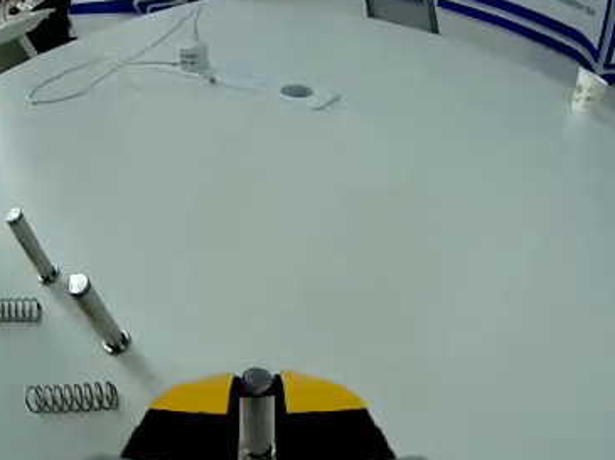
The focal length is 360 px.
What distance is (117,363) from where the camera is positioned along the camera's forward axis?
16.3 centimetres

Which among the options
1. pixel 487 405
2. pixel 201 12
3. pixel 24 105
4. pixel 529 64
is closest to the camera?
pixel 487 405

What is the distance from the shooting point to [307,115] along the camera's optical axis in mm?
373

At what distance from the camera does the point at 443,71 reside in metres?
0.545

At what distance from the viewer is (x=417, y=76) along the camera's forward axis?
0.501 metres

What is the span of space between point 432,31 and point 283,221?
1441 mm

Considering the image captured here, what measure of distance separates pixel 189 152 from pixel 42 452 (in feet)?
0.887

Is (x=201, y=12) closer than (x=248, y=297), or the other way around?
(x=248, y=297)

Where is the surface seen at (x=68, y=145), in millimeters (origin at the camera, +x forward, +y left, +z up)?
(309, 254, 89)

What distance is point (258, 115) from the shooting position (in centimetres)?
36.5

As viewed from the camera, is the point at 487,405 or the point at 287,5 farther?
the point at 287,5

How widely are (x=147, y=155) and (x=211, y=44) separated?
0.373 metres

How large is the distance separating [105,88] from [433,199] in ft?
1.479

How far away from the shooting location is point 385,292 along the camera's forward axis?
21.6cm

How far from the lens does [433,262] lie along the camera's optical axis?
0.236 metres

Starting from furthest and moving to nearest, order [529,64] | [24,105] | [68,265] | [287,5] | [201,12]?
1. [529,64]
2. [287,5]
3. [201,12]
4. [24,105]
5. [68,265]

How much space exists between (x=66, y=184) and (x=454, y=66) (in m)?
0.648

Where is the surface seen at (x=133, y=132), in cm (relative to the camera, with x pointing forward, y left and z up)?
(33.1, 18.1, 10.3)

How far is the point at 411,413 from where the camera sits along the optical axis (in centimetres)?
16.1

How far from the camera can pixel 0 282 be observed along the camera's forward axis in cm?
18.2

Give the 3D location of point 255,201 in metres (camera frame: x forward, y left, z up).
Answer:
(0.266, 0.039, 0.022)

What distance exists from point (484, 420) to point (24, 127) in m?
0.554
